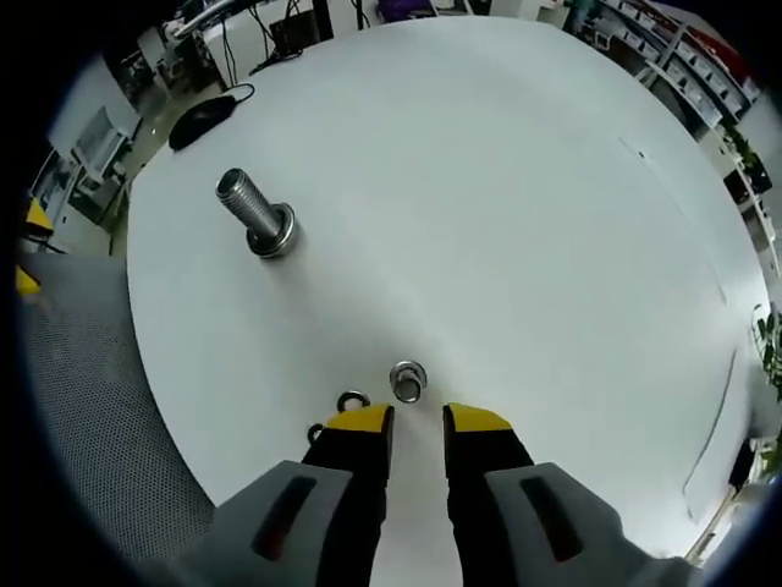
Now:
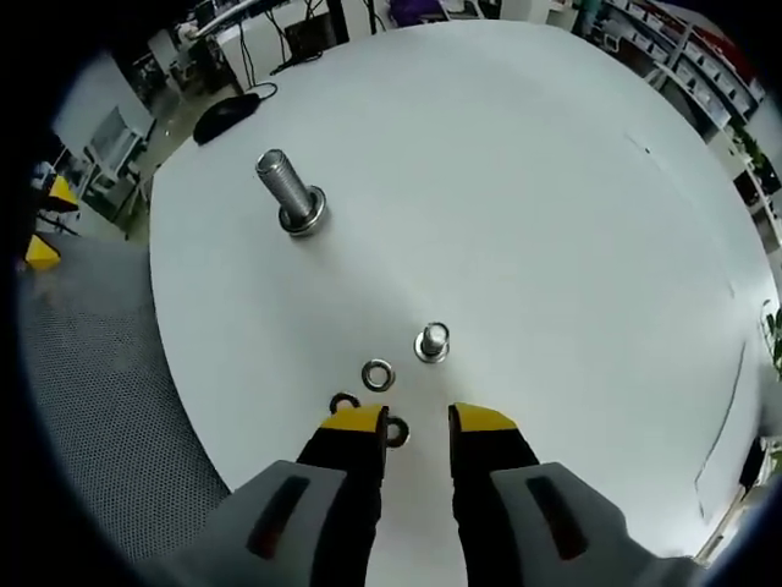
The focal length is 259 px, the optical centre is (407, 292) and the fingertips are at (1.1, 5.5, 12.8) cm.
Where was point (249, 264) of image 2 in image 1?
[222, 286]
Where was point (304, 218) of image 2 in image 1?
[274, 238]
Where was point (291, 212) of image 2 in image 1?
[259, 233]
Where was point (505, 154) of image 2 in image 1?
[495, 158]
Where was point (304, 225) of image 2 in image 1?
[275, 246]
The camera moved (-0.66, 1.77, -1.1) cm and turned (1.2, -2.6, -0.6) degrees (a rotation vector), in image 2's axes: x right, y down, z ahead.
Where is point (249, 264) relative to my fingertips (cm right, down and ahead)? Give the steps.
Same point in image 1: (222, 286)
Lens distortion: too large to triangulate
Depth ≈ 16.8 cm
Right of the camera ≈ -11.8 cm
Down from the camera ≈ -2.1 cm
From the fingertips = (right, down, depth) − fingertips = (-11.8, -2.1, 16.8) − (1.1, 5.5, 12.8) = (-12.9, -7.6, 4.0) cm
Is that point where the fingertips would close? no
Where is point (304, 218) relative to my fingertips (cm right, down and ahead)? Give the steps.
Same point in image 1: (274, 238)
Lens distortion: large, but it has little effect on this depth
Without the rotation = (274, 238) rotated by (-1.2, 2.6, 0.6) degrees = (290, 243)
Parallax in y = 243 − 218 = 25 px
Pixels from centre = 243 − 292 = -49 px
Depth = (focal length × move down − pixels from centre × move ahead) / parallax = (259 × 1.77 − (-49) × (-1.1)) / 25 = (458.43 − 53.9) / 25 = 404.53 / 25 = 16.2 cm
Right of the camera ≈ -7.0 cm
Down from the camera ≈ -5.1 cm
From the fingertips = (right, down, depth) − fingertips = (-7.0, -5.1, 16.2) − (1.1, 5.5, 12.8) = (-8.1, -10.6, 3.4) cm
Is that point where the fingertips would close? no
